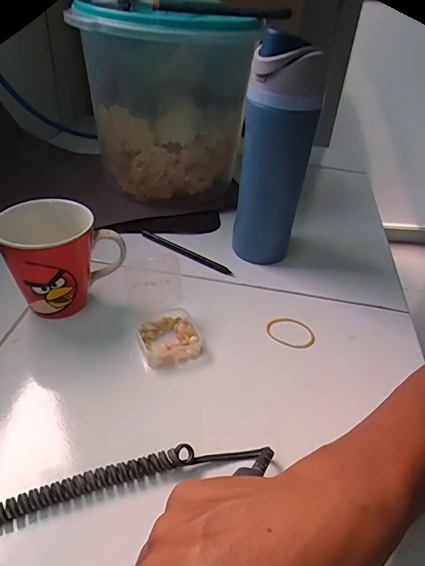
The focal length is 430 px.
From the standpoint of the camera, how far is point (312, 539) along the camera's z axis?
20.1cm

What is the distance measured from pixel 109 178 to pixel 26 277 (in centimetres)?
31.9

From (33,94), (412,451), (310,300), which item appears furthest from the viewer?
(33,94)

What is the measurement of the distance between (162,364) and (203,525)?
189mm

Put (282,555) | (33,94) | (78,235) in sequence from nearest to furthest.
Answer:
(282,555)
(78,235)
(33,94)

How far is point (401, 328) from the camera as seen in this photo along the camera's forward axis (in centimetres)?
46.2

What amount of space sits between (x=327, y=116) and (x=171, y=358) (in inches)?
83.74

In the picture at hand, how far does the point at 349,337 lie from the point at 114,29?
1.406ft

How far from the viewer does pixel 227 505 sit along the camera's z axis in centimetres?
21.9

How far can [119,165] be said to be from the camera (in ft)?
2.01

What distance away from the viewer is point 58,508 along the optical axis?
28.7 cm

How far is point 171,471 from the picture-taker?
1.020 feet

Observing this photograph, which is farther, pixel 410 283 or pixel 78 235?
pixel 410 283

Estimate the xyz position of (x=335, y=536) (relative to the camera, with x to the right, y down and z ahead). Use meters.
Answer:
(0.059, 0.121, 0.202)

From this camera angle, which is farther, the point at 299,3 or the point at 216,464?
the point at 299,3

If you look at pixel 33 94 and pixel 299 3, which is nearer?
pixel 299 3

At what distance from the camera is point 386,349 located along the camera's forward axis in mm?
442

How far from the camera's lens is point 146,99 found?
24.34 inches

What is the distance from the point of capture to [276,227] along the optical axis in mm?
508

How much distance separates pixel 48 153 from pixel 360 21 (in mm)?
1699

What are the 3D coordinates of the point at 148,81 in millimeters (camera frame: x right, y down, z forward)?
(-93, -292, 616)

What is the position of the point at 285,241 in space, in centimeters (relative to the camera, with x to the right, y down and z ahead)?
(8.8, -5.1, 51.9)

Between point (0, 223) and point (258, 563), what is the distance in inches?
13.20
